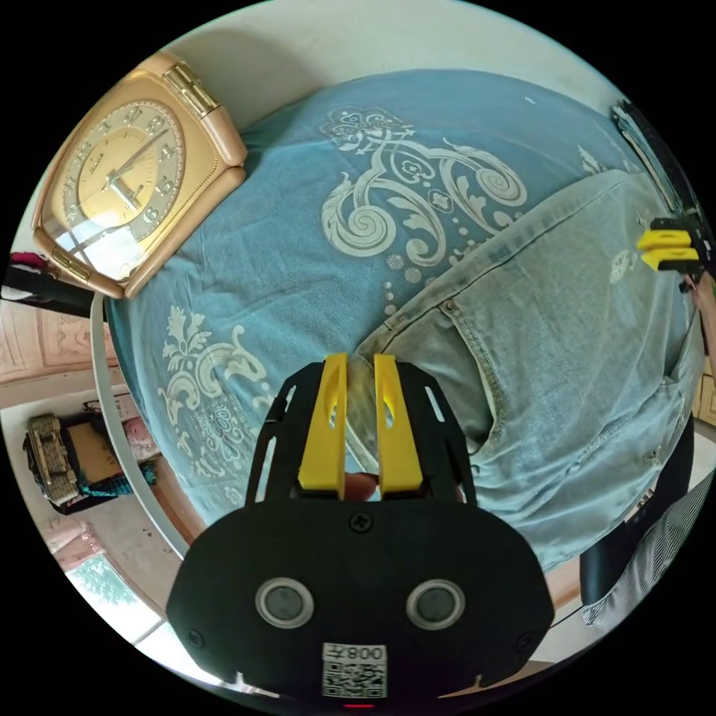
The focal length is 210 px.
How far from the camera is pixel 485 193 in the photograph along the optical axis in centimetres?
19.7

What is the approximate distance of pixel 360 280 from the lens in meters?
0.244

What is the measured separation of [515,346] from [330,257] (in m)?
0.250

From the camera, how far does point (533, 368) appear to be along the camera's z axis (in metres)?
0.207

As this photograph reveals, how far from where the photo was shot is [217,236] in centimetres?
27.2

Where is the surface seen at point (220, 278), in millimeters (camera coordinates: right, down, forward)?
(-228, -139, 278)

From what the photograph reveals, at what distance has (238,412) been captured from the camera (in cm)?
29.8

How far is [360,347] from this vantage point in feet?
0.813

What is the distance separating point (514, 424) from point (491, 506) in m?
0.117

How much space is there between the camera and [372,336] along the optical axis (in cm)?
24.3

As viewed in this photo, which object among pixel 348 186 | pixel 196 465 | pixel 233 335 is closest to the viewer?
pixel 348 186

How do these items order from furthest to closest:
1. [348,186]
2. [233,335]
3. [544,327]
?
[233,335], [348,186], [544,327]

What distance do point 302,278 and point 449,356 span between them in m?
0.204

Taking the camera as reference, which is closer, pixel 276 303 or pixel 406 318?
pixel 406 318

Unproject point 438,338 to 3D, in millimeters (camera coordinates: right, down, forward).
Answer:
(81, -28, 212)

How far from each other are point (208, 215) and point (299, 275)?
0.870 ft

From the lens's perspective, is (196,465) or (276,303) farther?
(196,465)

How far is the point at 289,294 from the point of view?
0.261m

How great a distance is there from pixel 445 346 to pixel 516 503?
0.793ft

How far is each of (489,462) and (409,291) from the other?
22.9 centimetres

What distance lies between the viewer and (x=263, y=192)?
251mm

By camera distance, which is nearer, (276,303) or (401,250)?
(401,250)

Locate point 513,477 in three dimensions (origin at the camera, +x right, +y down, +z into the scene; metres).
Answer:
(0.195, 0.145, 0.203)
